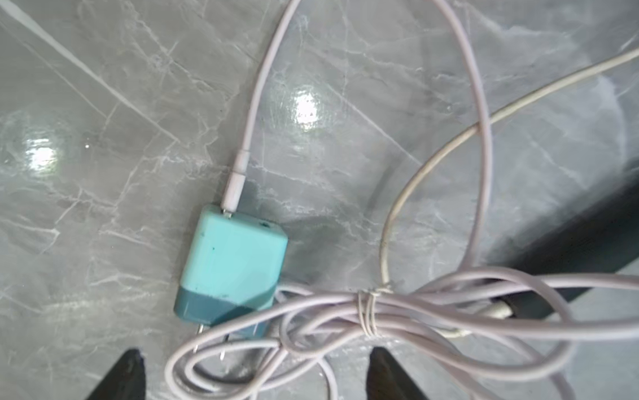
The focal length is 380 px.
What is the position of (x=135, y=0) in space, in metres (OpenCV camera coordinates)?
(-0.086, -0.087, 0.158)

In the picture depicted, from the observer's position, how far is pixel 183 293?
0.160 meters

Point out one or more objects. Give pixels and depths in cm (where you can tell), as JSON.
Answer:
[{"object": "teal charger plug", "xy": [231, 258], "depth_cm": 16.3}, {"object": "lilac charging cable", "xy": [367, 308]}]

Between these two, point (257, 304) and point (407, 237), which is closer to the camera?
point (257, 304)

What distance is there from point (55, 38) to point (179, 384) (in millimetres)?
168

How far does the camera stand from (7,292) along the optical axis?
6.40 inches

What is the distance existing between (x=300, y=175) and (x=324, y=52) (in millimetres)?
59

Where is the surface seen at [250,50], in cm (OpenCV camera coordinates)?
(-3.4, -6.8, 17.6)

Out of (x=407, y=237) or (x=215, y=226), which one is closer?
(x=215, y=226)

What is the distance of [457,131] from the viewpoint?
210 mm

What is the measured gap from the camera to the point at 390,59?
0.194 meters

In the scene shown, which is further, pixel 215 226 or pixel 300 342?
pixel 300 342

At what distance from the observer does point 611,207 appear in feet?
0.770

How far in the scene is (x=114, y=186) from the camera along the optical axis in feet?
0.554

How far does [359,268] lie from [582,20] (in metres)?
0.171

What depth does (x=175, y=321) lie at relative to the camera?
0.611ft

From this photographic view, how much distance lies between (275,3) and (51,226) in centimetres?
14.7

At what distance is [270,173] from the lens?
18.7cm
